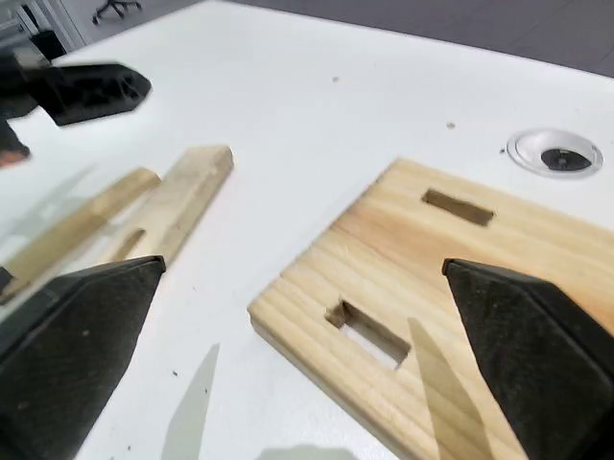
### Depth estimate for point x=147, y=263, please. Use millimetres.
92

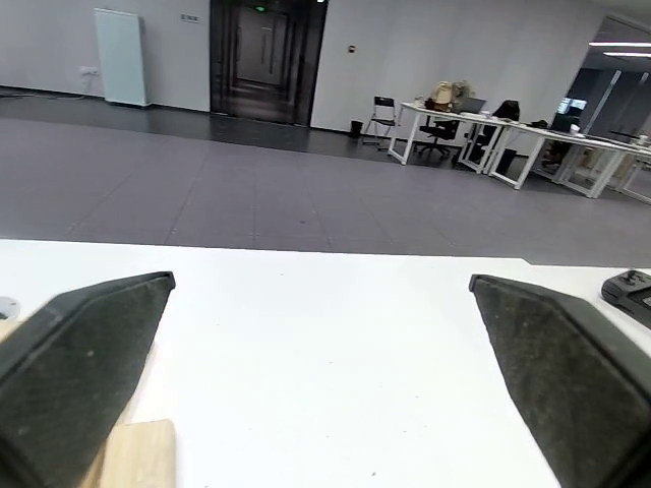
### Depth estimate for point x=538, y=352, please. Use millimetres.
68

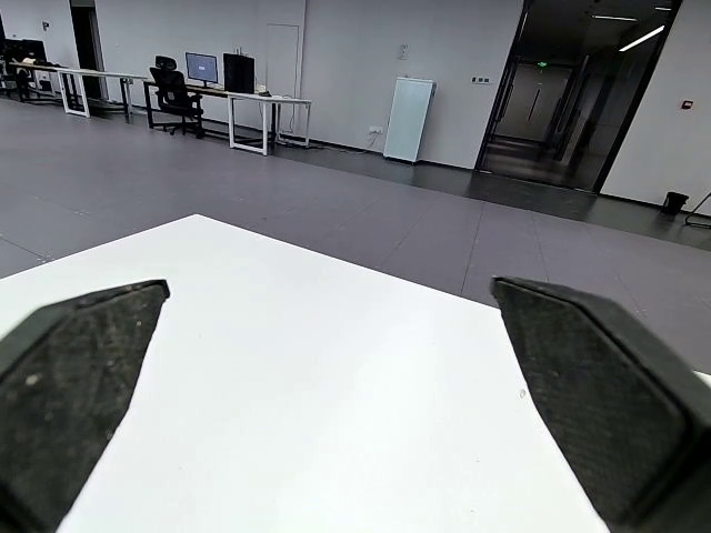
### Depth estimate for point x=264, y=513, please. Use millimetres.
183

